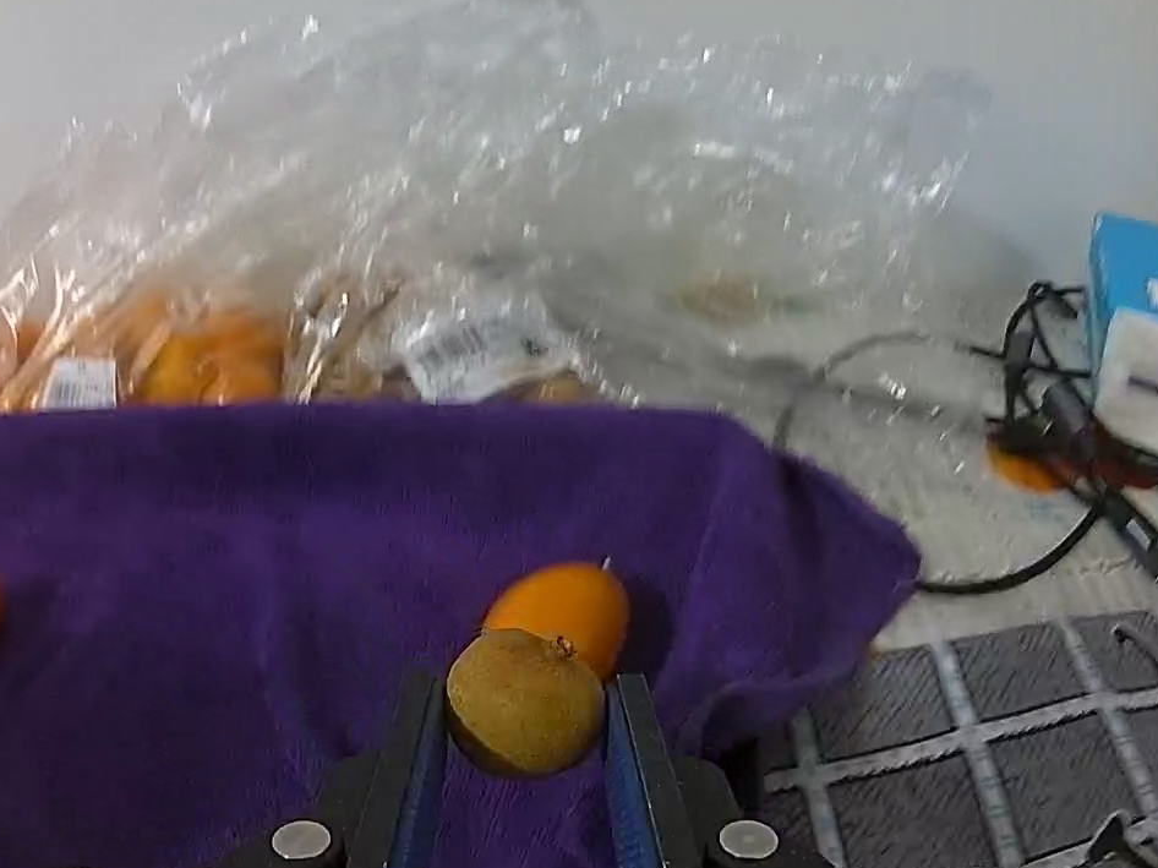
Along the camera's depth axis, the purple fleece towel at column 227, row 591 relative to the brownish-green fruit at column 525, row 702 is farther.
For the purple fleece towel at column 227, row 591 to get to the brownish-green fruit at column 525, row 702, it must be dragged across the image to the right.
